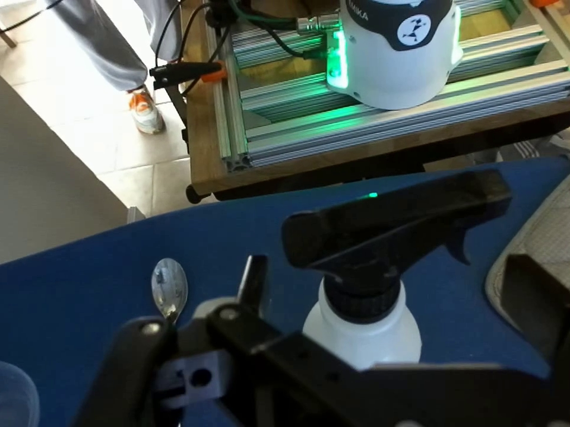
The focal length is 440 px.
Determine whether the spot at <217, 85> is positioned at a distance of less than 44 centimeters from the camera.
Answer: no
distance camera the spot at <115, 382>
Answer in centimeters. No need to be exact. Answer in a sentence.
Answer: From the lens, the spot at <115, 382> is about 9 centimeters away.
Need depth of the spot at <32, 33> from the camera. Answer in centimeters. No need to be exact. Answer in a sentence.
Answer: The distance from the camera to the spot at <32, 33> is 243 centimeters.
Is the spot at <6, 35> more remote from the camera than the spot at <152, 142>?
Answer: yes
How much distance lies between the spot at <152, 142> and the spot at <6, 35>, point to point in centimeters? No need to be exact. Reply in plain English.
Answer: Straight-line distance, the spot at <152, 142> to the spot at <6, 35>: 125 centimeters.
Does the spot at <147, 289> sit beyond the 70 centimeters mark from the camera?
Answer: no
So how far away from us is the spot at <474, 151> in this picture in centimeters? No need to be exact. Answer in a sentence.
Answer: The depth of the spot at <474, 151> is 70 centimeters.
